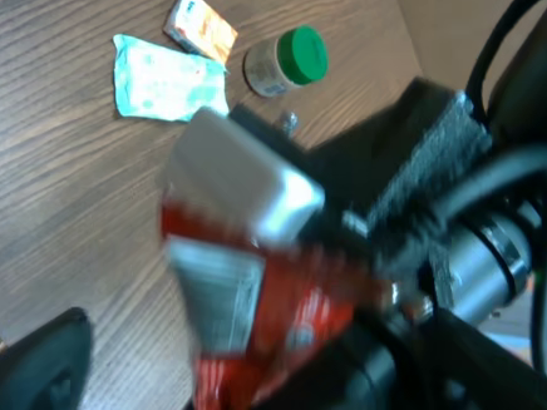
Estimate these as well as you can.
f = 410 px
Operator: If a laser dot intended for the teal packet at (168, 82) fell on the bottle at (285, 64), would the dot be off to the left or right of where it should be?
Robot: right
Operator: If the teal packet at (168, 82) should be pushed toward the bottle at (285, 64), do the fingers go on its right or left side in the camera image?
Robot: left
